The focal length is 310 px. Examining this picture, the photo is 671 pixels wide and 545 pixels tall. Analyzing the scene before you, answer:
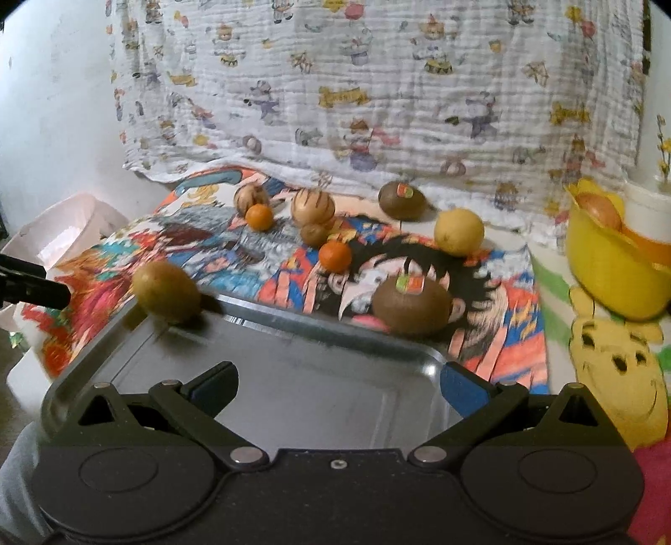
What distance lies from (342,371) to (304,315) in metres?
0.058

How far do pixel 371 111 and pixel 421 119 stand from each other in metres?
0.067

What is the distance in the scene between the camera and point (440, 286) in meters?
0.233

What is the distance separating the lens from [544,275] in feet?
1.041

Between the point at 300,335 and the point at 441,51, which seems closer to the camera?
the point at 300,335

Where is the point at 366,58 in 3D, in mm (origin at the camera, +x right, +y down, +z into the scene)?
(35, -298, 324)

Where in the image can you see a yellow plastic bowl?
(604, 273)

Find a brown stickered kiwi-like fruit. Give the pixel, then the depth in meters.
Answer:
[412,303], 0.226 meters

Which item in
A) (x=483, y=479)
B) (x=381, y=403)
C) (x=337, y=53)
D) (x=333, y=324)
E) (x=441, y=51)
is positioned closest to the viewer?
(x=483, y=479)

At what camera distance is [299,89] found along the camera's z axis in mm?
377

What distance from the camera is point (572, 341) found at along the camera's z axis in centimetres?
23.1

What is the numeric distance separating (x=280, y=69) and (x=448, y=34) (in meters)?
0.237

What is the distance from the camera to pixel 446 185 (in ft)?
1.352

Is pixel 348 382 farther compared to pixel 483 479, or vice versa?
pixel 348 382

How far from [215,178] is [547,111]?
506mm

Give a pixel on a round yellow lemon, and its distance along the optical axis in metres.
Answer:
[459,232], 0.315 metres

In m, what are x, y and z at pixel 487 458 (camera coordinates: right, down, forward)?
(0.029, 0.034, 0.051)

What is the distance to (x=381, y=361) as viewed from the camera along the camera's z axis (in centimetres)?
23.4

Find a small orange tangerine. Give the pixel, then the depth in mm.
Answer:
[334, 256], 308 mm

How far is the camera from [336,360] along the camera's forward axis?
23.6 cm

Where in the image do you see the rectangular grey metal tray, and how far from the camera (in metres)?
(294,377), 0.224 metres

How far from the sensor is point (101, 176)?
687mm
